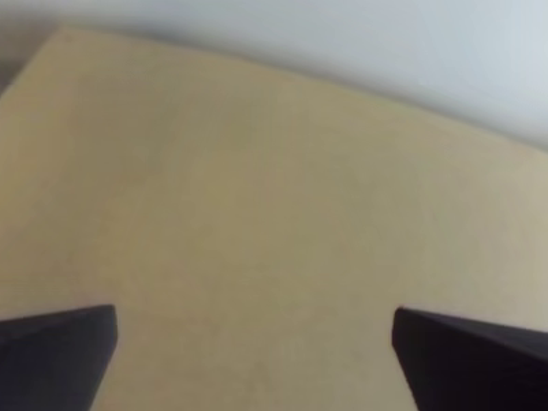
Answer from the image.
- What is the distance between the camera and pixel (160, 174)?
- That's 39.3cm.
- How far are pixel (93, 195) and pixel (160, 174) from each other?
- I'd say 6.1cm.
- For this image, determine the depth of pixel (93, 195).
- Maybe 36.3cm.
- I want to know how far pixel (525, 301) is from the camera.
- It's 38.9cm away.
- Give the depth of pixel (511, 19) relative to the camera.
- Maybe 55.0cm.
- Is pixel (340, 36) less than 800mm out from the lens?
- yes
